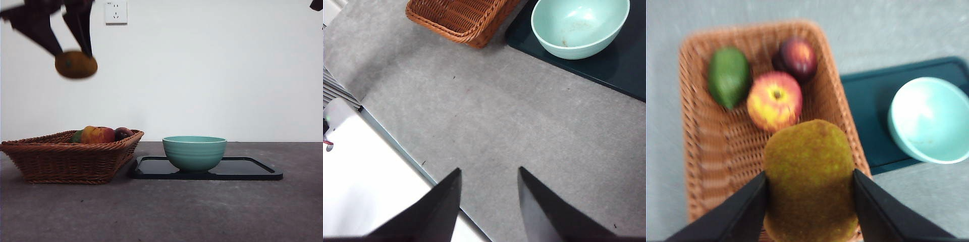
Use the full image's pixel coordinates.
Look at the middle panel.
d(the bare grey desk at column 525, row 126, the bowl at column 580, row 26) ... 18 cm
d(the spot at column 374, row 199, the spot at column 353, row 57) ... 35 cm
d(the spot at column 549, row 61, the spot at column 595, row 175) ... 18 cm
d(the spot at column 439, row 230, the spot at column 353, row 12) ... 72 cm
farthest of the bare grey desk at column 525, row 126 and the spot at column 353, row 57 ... the spot at column 353, row 57
